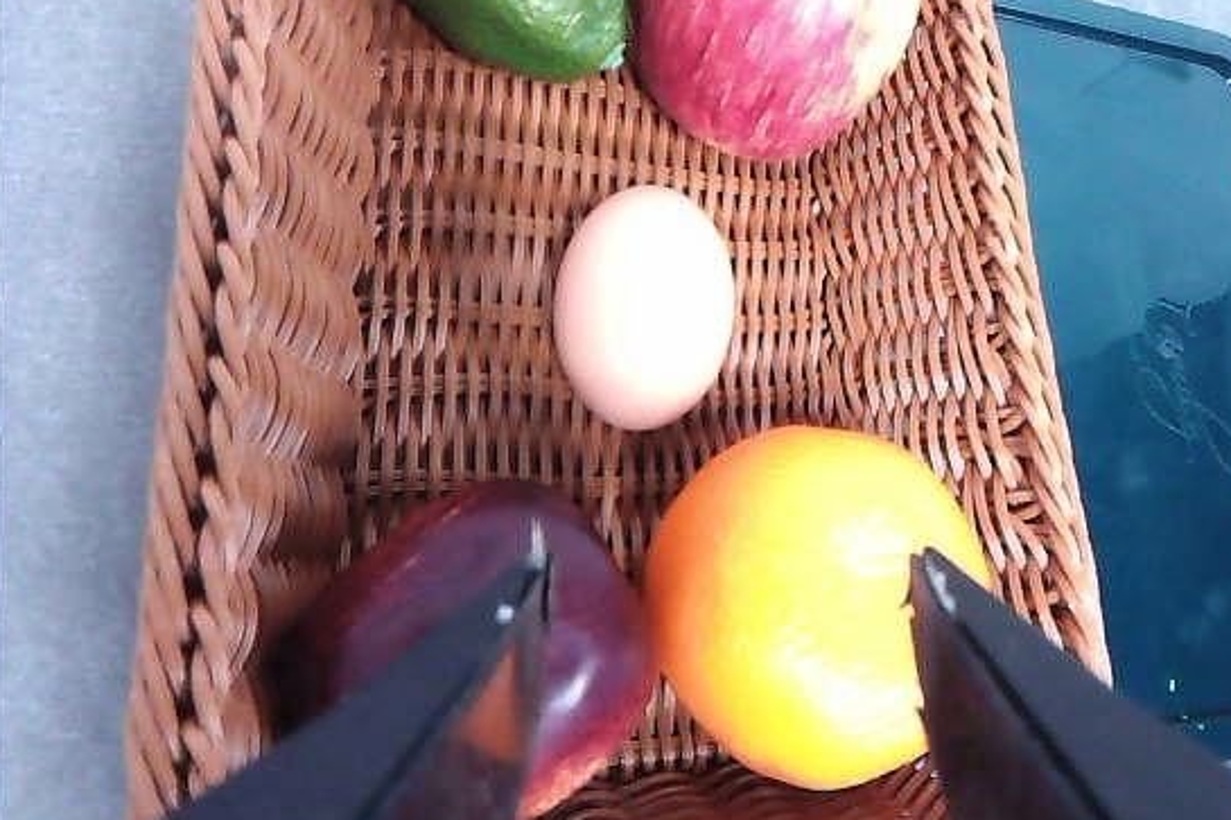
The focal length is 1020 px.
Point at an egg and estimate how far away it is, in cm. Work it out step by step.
Position in the image: (647, 274)
Opposite edges: (644, 186), (644, 428)
Apparent span = 428 - 186 = 242 px
Real span ≈ 5.9 cm
Depth = focal length × real span / apparent span = 1020 × 5.9 / 242 = 24.9 cm
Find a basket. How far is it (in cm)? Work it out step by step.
Position in the image: (385, 190)
Opposite edges: (170, 313), (1019, 175)
Apparent span = √((1019 - 170)² + (313 - 175)²) = 860 px
Real span ≈ 20.4 cm
Depth = focal length × real span / apparent span = 1020 × 20.4 / 860 = 24.2 cm
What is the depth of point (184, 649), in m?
0.167
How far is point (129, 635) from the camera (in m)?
0.218
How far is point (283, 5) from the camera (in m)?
0.215
